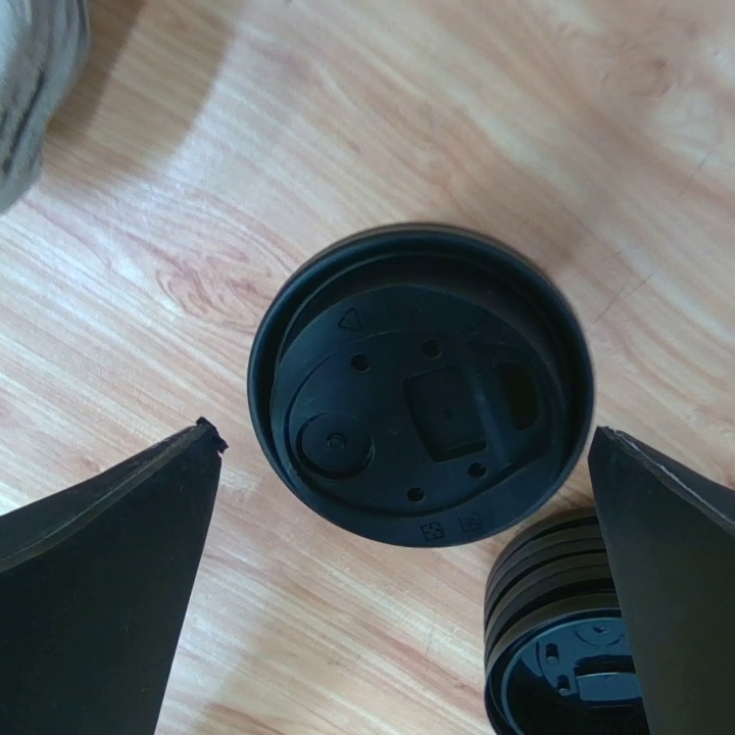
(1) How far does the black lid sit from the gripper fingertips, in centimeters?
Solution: 1.5 centimetres
